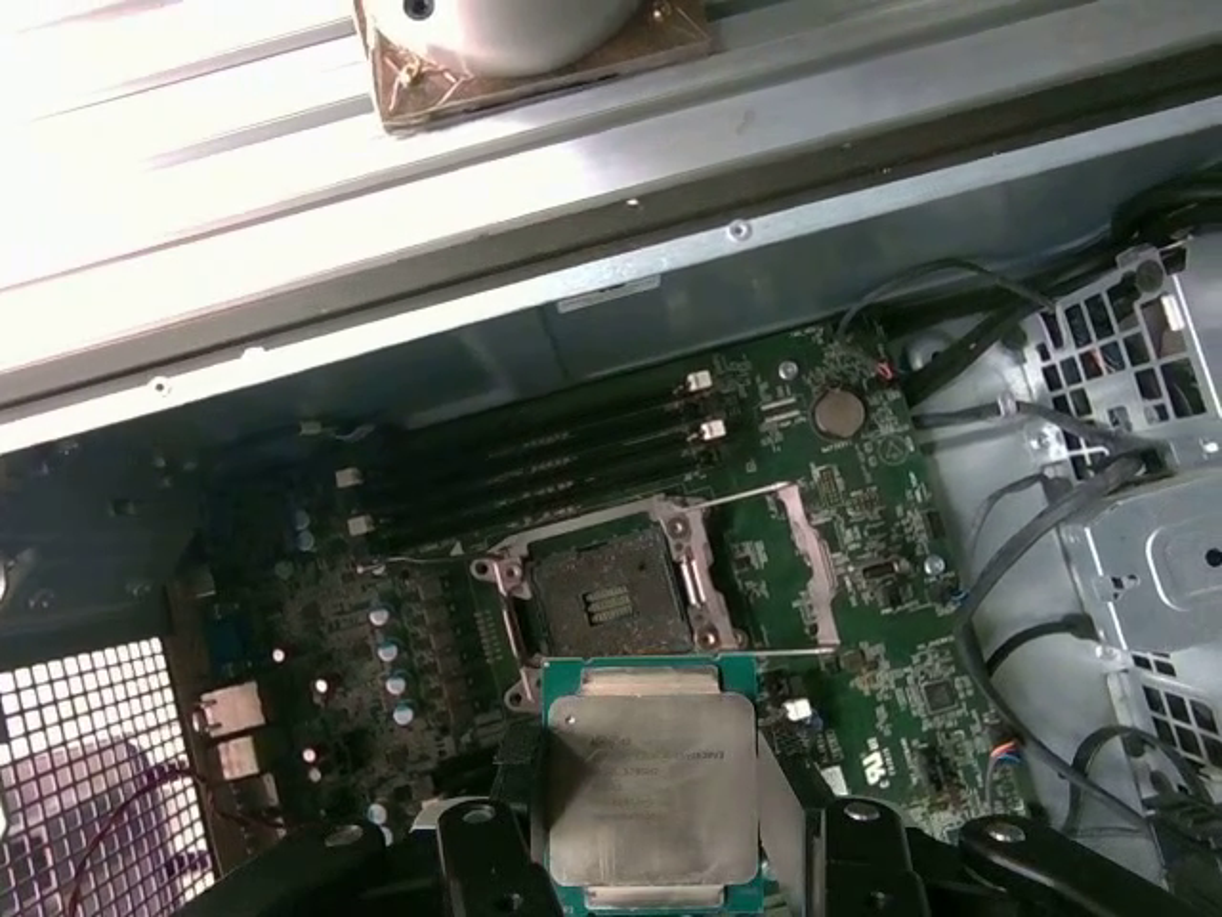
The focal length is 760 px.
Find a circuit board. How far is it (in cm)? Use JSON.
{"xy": [732, 497], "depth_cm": 31.2}
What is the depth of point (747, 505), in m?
0.32
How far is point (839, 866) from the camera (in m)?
0.10
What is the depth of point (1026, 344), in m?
0.33
